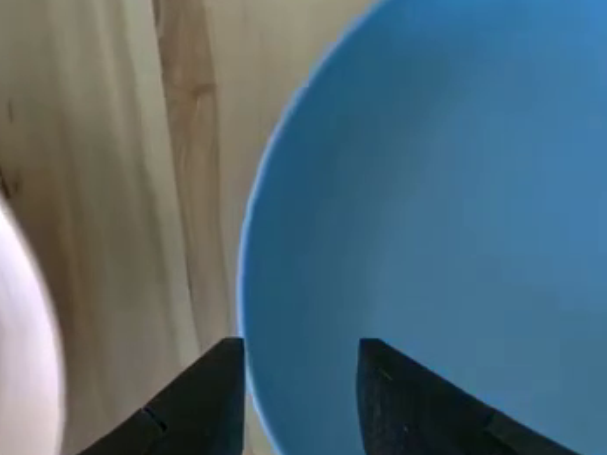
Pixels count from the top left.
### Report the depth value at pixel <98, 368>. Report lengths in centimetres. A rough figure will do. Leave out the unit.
17

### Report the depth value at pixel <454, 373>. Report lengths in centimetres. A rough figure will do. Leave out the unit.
19

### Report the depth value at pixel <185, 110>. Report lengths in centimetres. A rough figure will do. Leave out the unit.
17

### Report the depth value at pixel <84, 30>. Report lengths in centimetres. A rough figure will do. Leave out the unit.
16

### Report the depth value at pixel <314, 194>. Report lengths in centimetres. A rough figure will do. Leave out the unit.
16

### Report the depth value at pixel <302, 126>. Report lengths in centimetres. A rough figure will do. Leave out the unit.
15

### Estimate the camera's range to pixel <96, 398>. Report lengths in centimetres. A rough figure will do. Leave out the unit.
18

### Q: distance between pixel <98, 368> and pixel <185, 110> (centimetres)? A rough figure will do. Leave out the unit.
9

